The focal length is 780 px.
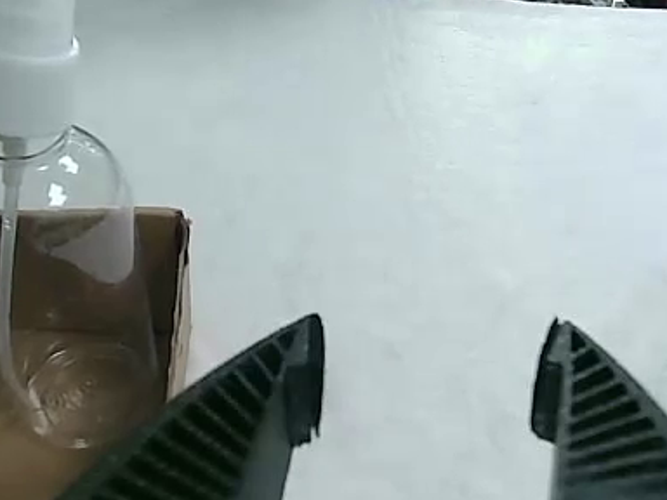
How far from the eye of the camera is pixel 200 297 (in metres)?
0.275

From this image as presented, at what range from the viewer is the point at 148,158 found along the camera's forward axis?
12.87 inches

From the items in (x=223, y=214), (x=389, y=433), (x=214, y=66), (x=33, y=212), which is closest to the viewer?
(x=33, y=212)

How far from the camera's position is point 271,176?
326mm

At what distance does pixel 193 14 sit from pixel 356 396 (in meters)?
0.245

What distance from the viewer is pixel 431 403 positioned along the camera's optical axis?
9.86 inches

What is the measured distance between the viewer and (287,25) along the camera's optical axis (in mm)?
409

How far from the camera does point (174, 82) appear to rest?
36.8 centimetres

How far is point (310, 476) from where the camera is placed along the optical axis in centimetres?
22.9

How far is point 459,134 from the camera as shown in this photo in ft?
1.170

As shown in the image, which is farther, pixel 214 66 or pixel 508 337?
pixel 214 66

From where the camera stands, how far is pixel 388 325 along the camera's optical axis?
273 mm

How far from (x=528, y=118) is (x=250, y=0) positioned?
6.42 inches

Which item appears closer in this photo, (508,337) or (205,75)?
(508,337)

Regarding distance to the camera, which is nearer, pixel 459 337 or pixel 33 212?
pixel 33 212

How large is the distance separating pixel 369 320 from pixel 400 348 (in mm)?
16

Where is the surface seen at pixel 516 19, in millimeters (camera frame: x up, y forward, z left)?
(124, 419, -99)

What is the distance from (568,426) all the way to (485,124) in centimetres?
27.5

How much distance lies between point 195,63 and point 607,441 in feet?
1.049

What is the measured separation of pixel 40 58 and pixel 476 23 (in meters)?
0.315

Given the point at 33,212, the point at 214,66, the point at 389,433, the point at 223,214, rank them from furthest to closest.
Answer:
the point at 214,66
the point at 223,214
the point at 389,433
the point at 33,212

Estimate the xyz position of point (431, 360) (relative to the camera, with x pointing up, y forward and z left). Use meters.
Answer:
(-0.037, 0.263, -0.033)

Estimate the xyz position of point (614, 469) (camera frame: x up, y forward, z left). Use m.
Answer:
(-0.027, 0.093, -0.034)
